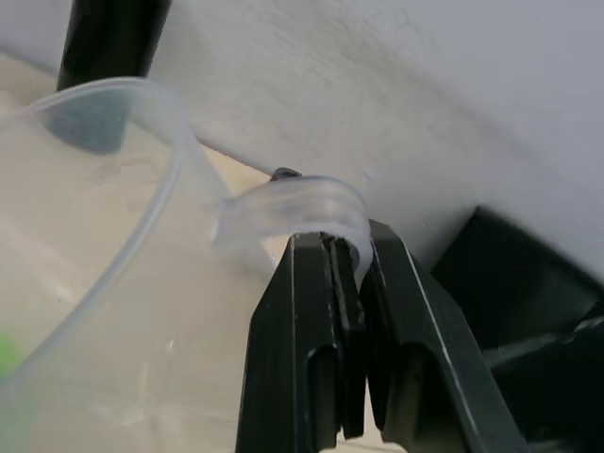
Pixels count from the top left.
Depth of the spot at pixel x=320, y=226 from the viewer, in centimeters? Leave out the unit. 7.6
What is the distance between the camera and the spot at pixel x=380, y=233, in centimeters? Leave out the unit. 7.7
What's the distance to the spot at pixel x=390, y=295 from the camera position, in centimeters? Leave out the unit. 6.2
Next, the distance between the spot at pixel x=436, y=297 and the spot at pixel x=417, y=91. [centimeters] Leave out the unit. 66.2
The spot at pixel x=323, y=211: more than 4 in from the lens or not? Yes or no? no
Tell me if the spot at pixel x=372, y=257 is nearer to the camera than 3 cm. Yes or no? no
